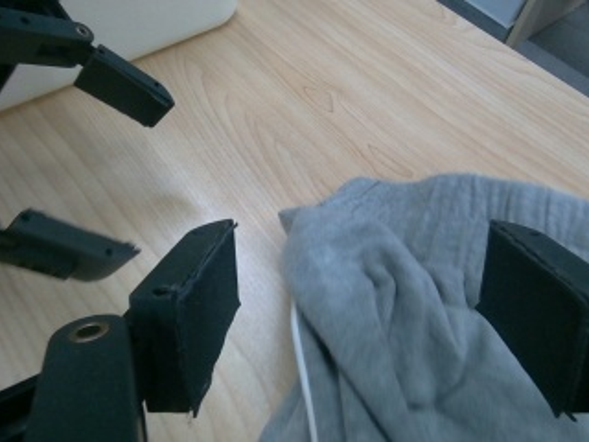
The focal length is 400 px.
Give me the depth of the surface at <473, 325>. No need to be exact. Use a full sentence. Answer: Looking through the camera, the surface at <473, 325> is about 19 cm away.
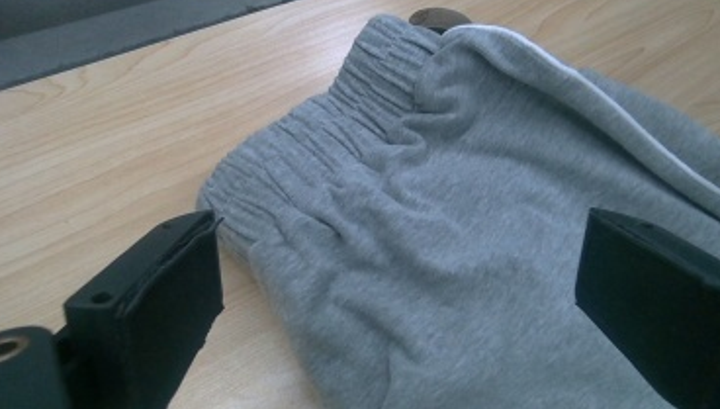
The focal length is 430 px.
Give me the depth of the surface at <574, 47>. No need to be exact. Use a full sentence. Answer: Looking through the camera, the surface at <574, 47> is about 31 cm away.
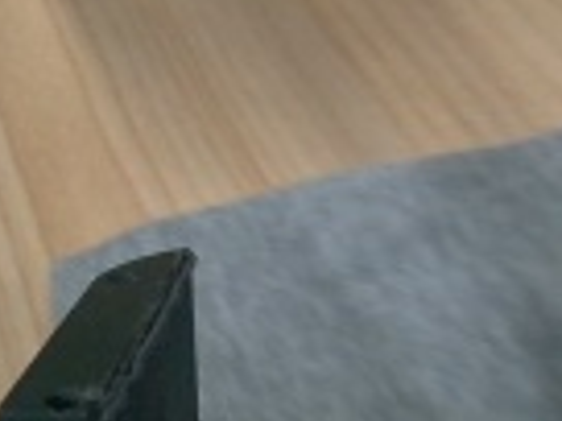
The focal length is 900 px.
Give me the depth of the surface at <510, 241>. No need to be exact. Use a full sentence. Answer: Looking through the camera, the surface at <510, 241> is about 14 cm away.
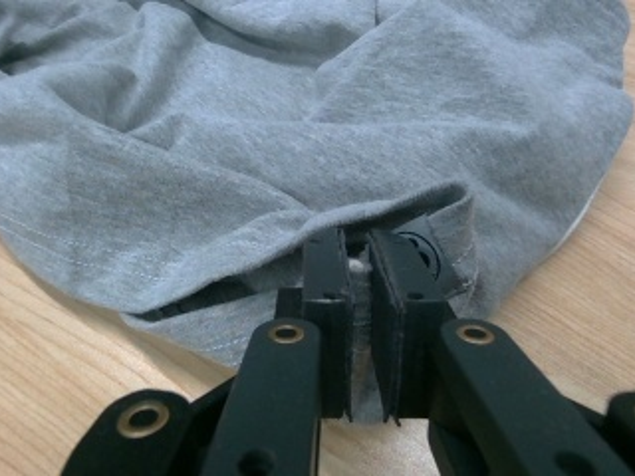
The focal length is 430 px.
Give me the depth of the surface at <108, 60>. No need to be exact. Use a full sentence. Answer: Looking through the camera, the surface at <108, 60> is about 22 cm away.
